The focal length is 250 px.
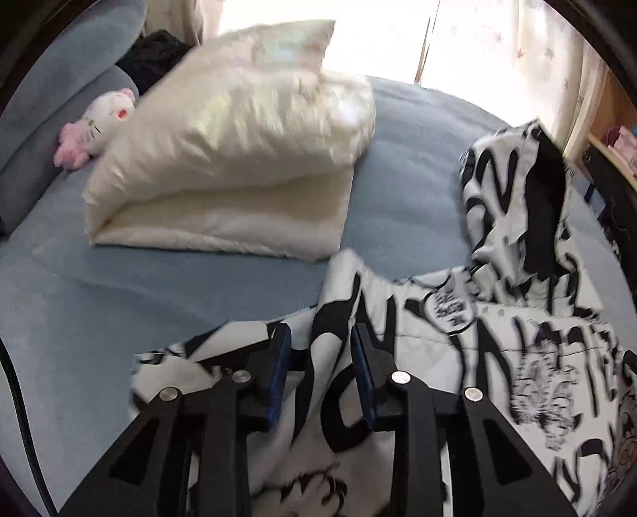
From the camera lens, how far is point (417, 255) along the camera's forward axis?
20.7cm

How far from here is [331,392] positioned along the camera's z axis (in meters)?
0.116

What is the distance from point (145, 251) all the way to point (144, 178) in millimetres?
84

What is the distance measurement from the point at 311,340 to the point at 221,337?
5.3cm

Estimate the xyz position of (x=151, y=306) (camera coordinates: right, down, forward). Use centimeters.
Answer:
(-12.7, 2.7, 15.5)

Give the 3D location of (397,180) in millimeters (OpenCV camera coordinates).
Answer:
(99, -111, 277)

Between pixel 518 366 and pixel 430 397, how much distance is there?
0.134 meters

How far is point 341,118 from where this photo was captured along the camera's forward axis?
16.9cm

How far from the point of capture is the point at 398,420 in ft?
0.212

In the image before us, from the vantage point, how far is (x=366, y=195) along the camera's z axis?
0.253 meters

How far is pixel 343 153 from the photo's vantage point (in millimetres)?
145

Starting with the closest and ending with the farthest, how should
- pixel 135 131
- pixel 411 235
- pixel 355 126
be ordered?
pixel 135 131 → pixel 355 126 → pixel 411 235

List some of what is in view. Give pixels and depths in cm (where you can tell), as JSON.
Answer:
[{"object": "blue bed", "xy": [119, 310], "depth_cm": 15.3}, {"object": "folded cream puffy jacket", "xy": [238, 158]}, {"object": "pink-and-white plush toy", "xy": [99, 123]}, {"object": "black-and-white printed hooded jacket", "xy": [497, 358], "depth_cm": 13.4}, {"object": "wooden shelf", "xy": [602, 111]}]

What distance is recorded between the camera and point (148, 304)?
15.6cm

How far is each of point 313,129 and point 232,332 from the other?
0.133 metres

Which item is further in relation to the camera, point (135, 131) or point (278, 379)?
point (135, 131)

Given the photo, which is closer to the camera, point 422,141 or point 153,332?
point 153,332

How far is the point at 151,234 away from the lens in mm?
164
